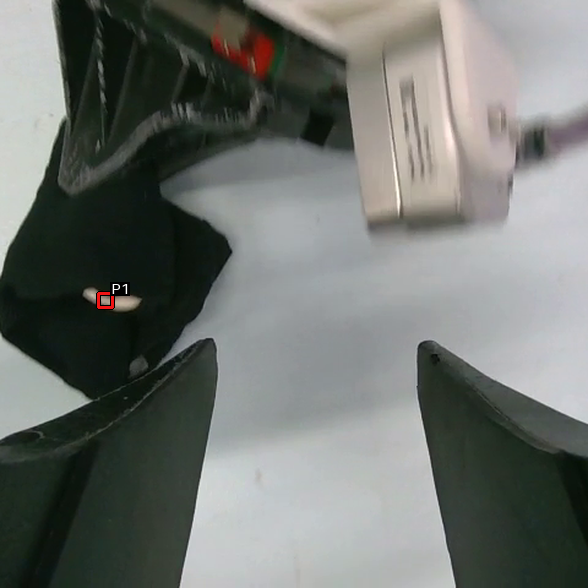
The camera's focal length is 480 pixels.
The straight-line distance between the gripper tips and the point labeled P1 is 3.7 inches.
